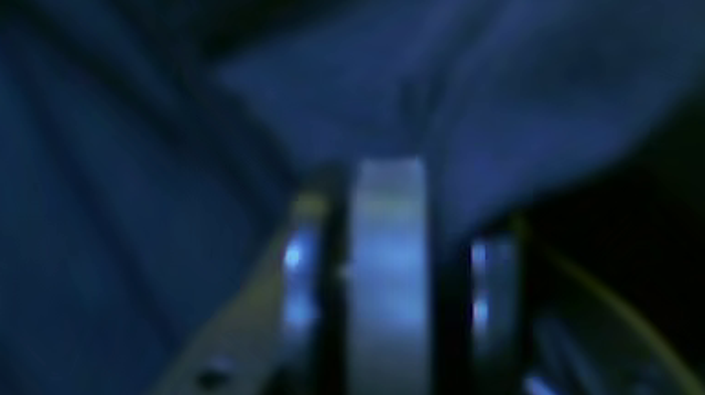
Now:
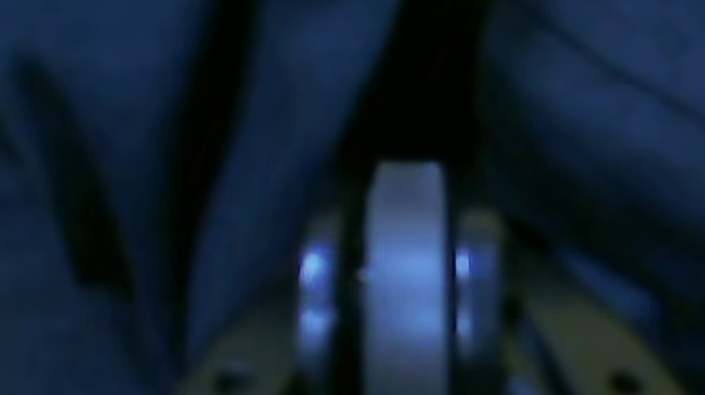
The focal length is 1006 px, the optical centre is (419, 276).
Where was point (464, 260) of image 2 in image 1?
moved
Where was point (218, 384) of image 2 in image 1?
on the gripper
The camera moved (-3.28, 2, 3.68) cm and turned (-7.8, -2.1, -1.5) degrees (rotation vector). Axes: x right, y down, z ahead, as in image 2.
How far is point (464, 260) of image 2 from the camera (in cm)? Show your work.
Same point in image 1: it moved, so can't triangulate
Depth by eye ≈ 9.3 cm
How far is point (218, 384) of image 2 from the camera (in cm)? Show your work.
Same point in image 1: it moves with the camera, so can't triangulate
Depth by eye ≈ 8.7 cm
